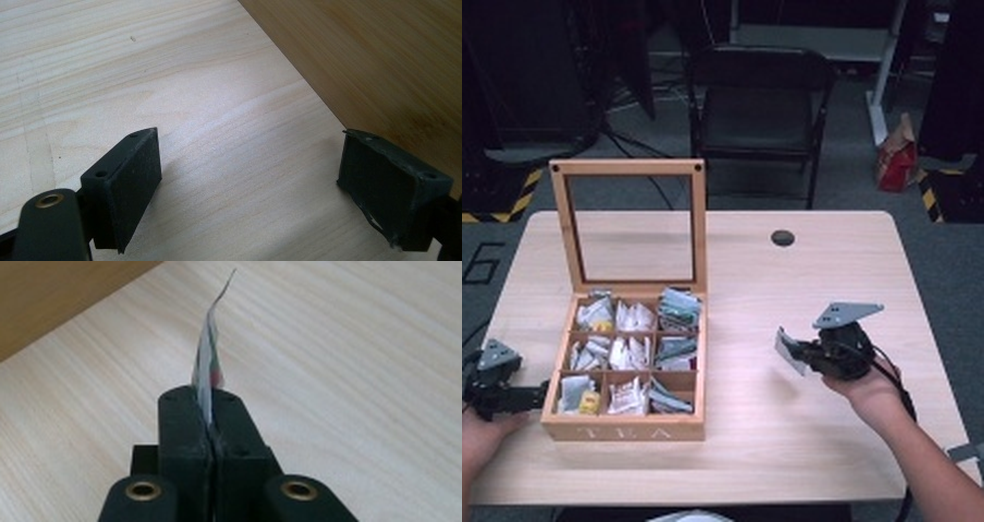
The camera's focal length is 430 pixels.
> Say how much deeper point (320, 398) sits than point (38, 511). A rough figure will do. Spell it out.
four centimetres
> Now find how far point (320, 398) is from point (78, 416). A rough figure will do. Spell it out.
twelve centimetres
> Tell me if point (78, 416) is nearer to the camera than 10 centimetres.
no
